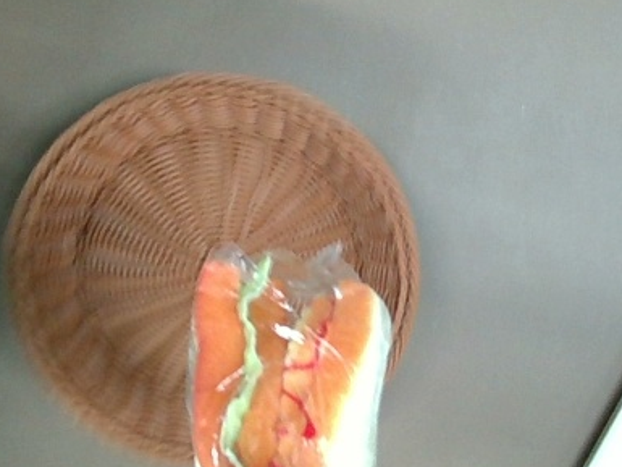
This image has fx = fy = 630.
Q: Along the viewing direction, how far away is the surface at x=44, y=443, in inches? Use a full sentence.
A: The distance between the lens and the surface at x=44, y=443 is 19.9 in.
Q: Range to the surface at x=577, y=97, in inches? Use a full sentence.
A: The depth of the surface at x=577, y=97 is 20.1 in.
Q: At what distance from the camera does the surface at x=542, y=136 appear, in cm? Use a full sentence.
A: The camera sees the surface at x=542, y=136 at a depth of 51.2 cm.
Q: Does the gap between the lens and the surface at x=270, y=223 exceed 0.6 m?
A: no
